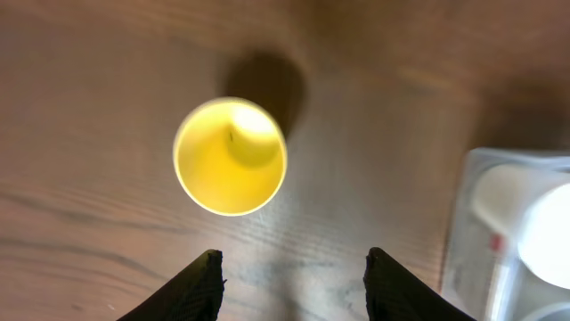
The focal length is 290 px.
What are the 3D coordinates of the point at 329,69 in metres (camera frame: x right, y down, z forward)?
(0.033, -0.082, 0.254)

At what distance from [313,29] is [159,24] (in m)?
0.14

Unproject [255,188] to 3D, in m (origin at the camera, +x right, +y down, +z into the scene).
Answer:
(-0.029, 0.020, 0.232)

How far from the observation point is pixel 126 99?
271mm

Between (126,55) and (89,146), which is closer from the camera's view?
(126,55)

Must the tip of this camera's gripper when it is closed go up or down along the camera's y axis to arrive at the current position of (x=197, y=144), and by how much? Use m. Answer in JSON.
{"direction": "up", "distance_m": 0.048}

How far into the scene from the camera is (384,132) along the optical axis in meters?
0.27

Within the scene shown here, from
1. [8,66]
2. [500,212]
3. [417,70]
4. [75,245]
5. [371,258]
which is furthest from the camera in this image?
[75,245]

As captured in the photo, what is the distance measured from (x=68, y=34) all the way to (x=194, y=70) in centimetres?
12.0

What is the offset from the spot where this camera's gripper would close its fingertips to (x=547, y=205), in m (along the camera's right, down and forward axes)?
(0.153, -0.009, 0.075)

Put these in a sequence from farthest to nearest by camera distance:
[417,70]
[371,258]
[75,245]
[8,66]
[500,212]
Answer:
[75,245]
[8,66]
[417,70]
[500,212]
[371,258]

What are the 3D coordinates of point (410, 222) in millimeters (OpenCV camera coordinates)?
(117, 58, 283)

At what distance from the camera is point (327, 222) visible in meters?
0.29

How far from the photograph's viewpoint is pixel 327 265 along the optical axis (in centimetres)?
29.9

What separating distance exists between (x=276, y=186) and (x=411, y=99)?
149mm

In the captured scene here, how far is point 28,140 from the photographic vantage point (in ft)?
0.94

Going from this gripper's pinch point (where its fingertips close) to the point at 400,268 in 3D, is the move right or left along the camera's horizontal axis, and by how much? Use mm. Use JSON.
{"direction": "right", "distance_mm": 30}

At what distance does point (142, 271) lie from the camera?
0.32m

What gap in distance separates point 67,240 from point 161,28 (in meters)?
0.25

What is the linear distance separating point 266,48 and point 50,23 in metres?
0.20

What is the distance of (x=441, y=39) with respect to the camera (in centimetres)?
24.3

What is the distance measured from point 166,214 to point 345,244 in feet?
0.61

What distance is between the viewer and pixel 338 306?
0.31m

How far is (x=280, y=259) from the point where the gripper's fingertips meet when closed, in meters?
0.22

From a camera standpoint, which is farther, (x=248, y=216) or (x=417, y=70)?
(x=248, y=216)

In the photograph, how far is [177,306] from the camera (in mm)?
62
